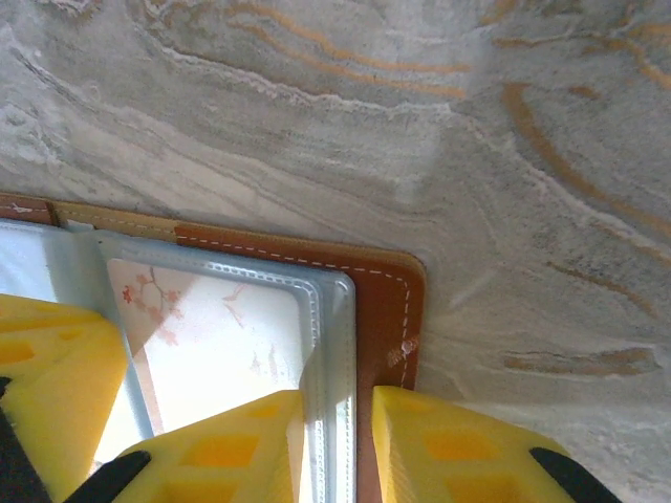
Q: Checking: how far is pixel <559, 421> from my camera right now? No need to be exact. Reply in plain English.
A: Relative to the camera, pixel <559, 421> sits at a depth of 0.08 metres.
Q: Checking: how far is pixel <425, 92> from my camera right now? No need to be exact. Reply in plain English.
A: Relative to the camera, pixel <425, 92> sits at a depth of 0.07 metres.
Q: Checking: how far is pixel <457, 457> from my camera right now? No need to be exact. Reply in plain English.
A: Relative to the camera, pixel <457, 457> sits at a depth of 0.07 metres.
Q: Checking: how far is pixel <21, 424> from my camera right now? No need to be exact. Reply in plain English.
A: Relative to the camera, pixel <21, 424> sits at a depth of 0.08 metres.
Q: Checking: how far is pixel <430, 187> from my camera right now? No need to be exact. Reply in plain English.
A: Relative to the camera, pixel <430, 187> sits at a depth of 0.07 metres.
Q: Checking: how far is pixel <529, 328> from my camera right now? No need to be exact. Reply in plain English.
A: Relative to the camera, pixel <529, 328> sits at a depth of 0.07 metres.
